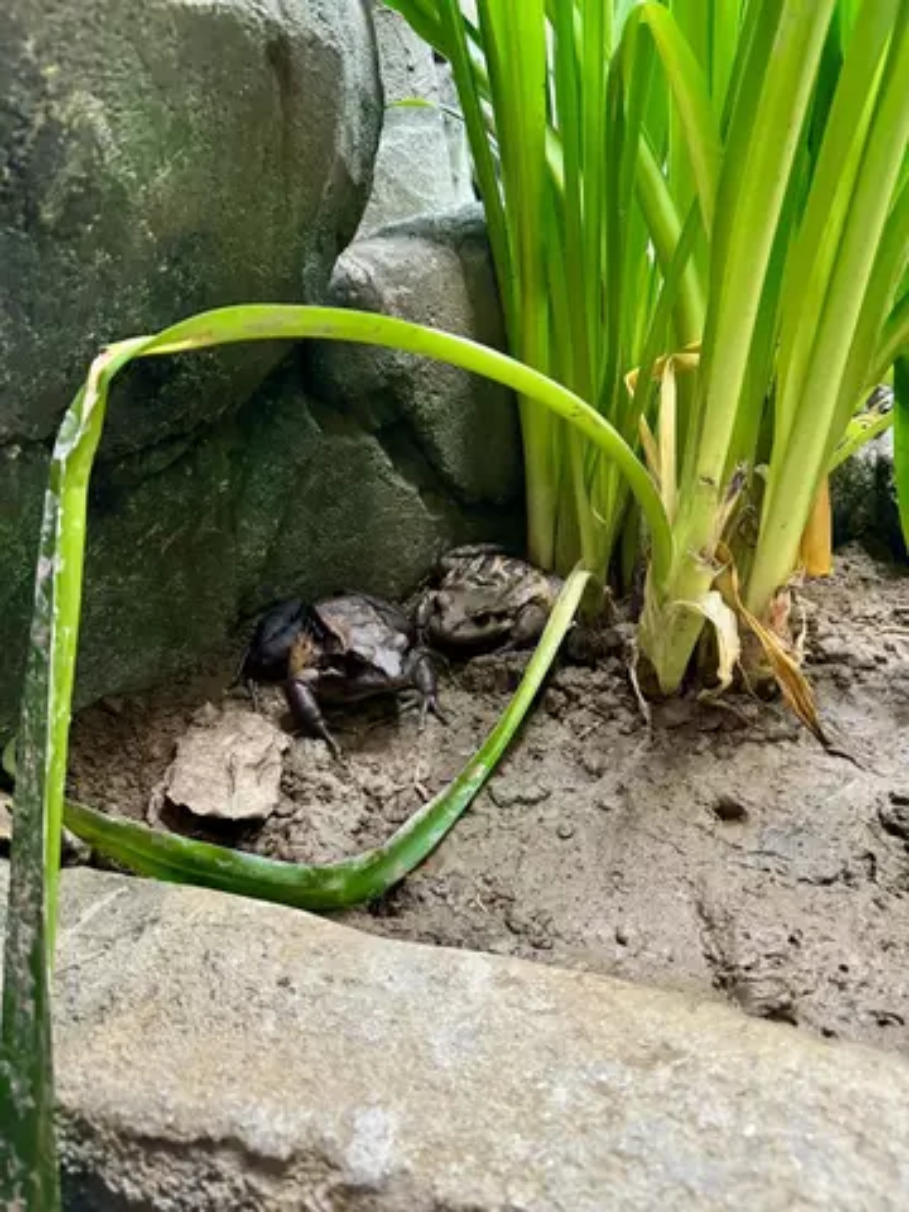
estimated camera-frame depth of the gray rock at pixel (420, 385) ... 890 millimeters
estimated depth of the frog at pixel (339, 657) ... 834 millimeters
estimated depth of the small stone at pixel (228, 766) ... 787 millimeters
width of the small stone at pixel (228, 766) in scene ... 68 millimeters
